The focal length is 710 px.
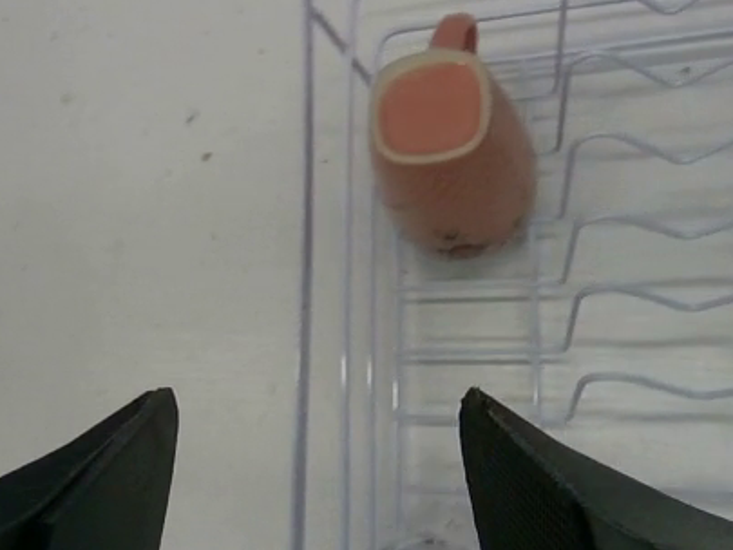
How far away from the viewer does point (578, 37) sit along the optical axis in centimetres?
36.2

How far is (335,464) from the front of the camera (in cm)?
34.4

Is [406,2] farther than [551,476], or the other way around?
[406,2]

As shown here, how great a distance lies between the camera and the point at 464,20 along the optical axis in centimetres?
29.6

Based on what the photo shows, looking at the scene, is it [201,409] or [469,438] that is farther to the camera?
[201,409]

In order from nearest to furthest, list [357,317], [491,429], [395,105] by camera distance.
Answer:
[491,429], [395,105], [357,317]

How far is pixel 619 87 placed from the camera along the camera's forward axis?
1.154ft

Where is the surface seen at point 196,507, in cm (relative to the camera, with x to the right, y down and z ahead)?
(-8.7, 11.9, 35.4)

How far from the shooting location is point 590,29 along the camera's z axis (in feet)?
1.185

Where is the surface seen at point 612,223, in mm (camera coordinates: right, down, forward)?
(114, -24, 339)

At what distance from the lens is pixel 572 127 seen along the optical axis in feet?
1.158

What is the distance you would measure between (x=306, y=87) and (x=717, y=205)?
212mm

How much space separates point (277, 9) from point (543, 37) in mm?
147

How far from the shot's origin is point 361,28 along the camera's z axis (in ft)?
1.286

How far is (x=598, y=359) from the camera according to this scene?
0.327 meters

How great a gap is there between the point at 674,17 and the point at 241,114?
0.732ft

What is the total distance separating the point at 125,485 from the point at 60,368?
310 mm
